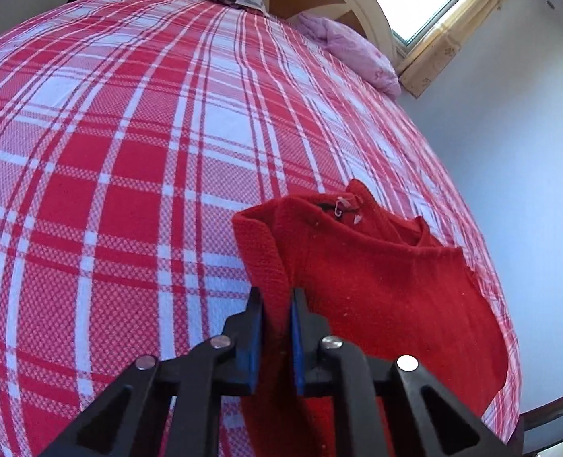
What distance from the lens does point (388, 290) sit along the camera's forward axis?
17.4 cm

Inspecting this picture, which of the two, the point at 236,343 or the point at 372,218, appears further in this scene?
the point at 372,218

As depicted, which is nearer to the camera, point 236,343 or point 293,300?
point 236,343

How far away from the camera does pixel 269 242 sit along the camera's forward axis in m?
0.123

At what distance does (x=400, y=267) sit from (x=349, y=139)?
0.212 m

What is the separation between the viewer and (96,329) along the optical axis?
0.257 feet

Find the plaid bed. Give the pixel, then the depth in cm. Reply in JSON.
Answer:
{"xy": [123, 160], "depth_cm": 12.6}

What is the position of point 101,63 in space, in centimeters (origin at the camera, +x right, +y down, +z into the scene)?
(-18.4, -17.3, 15.8)

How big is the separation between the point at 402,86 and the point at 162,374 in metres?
1.999

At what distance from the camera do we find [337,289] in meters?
0.144

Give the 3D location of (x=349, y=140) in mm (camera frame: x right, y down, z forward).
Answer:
(96, -126, 324)

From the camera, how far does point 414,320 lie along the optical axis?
171 millimetres

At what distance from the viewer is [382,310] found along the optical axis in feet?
0.512

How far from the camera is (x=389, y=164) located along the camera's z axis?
0.382m

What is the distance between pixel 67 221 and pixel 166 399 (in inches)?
3.96

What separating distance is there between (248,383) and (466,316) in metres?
0.307

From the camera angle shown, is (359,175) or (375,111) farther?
(375,111)

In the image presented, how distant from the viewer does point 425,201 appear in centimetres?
38.3
